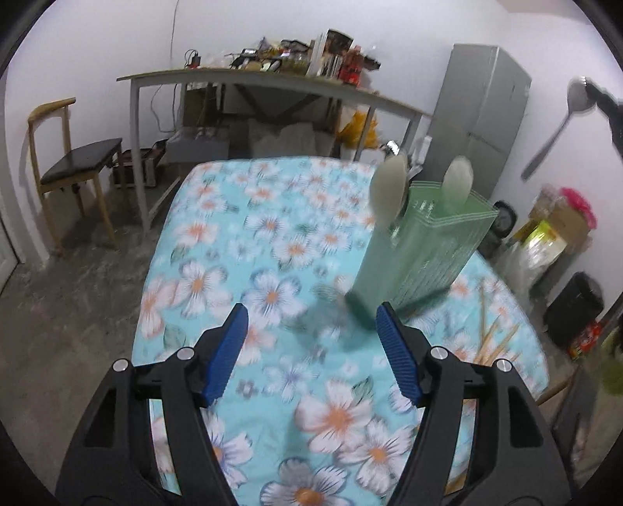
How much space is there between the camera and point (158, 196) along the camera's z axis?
1.189 meters

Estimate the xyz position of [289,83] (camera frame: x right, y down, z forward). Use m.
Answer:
(-0.080, -0.549, 0.659)

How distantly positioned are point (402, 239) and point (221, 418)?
206mm

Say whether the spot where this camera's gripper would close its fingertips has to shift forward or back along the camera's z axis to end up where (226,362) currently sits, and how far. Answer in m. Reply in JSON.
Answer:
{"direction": "back", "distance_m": 0.050}

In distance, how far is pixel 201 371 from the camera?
0.218 feet

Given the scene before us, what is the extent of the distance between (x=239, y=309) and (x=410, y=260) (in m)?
0.142

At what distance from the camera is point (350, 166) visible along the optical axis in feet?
1.868

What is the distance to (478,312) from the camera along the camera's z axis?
29.1 cm

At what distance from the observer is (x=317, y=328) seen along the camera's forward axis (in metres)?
0.231

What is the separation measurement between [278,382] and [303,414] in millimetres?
35

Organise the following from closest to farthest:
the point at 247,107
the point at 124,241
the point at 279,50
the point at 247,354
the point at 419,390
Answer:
the point at 419,390 < the point at 247,354 < the point at 124,241 < the point at 279,50 < the point at 247,107

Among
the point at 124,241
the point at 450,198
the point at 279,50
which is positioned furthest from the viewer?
the point at 279,50

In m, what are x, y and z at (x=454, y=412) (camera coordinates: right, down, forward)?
(0.039, 0.045, 0.045)

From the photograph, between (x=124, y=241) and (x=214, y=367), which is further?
(x=124, y=241)

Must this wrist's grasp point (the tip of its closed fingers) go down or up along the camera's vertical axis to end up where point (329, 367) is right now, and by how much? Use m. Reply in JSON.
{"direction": "down", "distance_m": 0.075}

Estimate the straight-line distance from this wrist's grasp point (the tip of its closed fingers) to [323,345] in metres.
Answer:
0.105

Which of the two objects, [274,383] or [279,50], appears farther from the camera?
[279,50]

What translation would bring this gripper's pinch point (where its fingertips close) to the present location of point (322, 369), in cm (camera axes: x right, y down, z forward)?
(0.9, 7.5, 6.5)

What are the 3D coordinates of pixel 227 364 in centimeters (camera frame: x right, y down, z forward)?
(-3.4, 4.6, 8.2)

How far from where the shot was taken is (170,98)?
1.203m

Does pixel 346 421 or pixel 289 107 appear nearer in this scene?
pixel 346 421

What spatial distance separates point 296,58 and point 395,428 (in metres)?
1.245

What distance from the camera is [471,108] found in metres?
1.394

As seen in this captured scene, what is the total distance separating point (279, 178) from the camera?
0.470 metres

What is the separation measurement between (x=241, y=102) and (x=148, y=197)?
3.185ft

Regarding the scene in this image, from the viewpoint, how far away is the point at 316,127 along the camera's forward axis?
1.517 m

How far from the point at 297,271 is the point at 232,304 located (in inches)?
3.60
